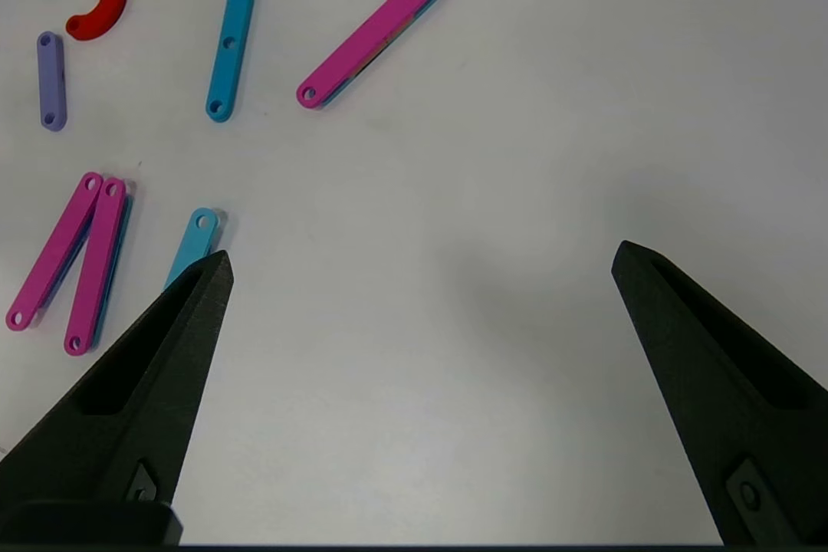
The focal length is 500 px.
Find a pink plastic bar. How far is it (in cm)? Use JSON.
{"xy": [59, 248], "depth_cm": 36.1}
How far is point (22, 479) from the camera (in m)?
0.07
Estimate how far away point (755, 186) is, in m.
0.27
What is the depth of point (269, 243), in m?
0.34
